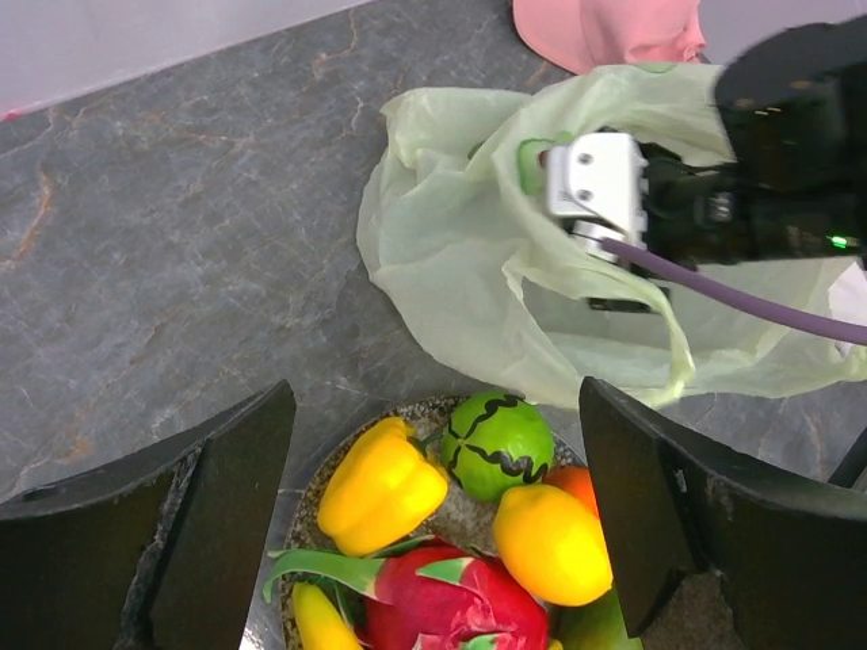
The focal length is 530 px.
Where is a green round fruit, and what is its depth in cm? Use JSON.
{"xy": [497, 440], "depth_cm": 36.5}
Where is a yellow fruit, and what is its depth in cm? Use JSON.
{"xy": [549, 540], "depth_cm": 33.1}
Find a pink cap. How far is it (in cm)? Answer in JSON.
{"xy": [583, 34], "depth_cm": 60.4}
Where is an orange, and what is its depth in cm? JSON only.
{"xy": [573, 480], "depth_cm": 40.5}
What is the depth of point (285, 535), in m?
0.387
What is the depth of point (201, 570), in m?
0.092
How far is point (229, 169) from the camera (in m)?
0.466
